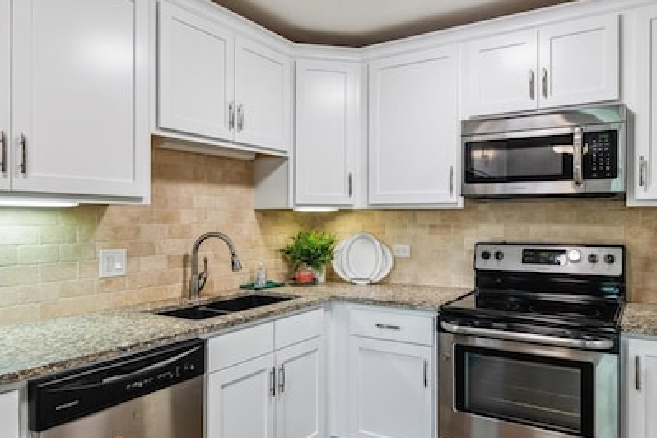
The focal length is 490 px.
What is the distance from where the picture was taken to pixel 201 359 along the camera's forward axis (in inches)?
76.9

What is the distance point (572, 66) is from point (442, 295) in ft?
4.39

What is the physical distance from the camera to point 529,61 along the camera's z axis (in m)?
2.41

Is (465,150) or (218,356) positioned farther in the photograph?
(465,150)

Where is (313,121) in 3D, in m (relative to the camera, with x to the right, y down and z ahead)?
(-0.08, -0.59, 2.95)

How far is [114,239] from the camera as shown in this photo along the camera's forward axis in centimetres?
236

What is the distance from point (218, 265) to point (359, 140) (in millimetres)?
1123

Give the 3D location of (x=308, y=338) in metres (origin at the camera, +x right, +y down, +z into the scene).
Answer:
(-0.10, 0.63, 2.58)

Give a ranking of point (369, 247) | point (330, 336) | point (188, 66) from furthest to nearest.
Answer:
point (369, 247), point (330, 336), point (188, 66)

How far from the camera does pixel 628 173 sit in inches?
85.7

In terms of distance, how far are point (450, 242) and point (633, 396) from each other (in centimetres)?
131

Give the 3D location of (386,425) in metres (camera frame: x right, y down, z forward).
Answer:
(0.31, 1.11, 2.57)

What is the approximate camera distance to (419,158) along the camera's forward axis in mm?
2771

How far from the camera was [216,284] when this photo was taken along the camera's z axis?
2.84 metres

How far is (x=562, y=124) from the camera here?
2.26 meters

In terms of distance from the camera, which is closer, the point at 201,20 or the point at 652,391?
the point at 652,391

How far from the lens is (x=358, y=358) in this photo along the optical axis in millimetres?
2667

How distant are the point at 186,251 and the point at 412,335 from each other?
4.22 ft

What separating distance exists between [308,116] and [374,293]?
1124 mm

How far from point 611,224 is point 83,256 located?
2598 mm

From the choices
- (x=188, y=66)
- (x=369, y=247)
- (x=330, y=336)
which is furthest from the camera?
(x=369, y=247)

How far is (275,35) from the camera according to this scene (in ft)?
9.09
